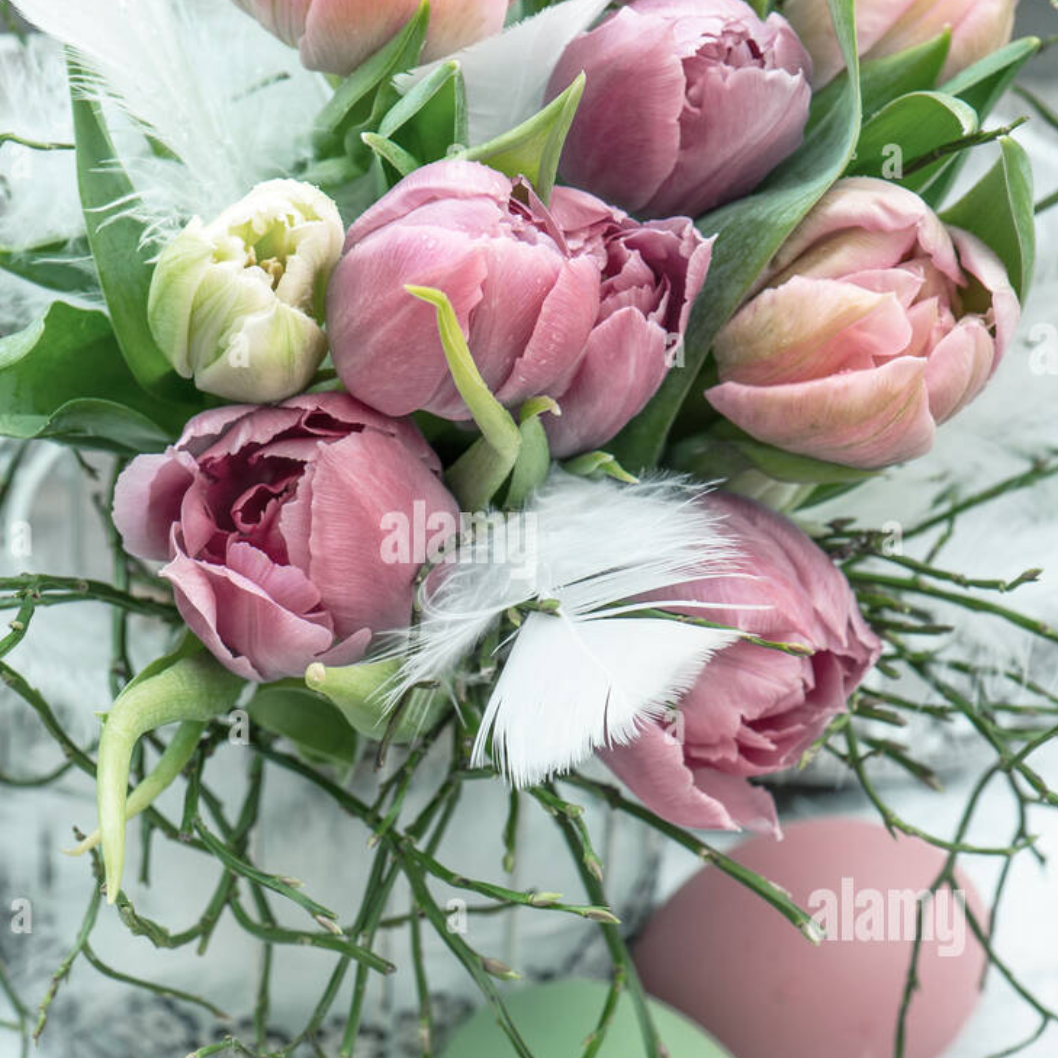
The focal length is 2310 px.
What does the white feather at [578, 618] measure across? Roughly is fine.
3 centimetres.

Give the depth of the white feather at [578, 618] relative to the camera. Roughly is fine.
29 centimetres.

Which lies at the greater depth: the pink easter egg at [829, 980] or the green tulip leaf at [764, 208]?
The pink easter egg.

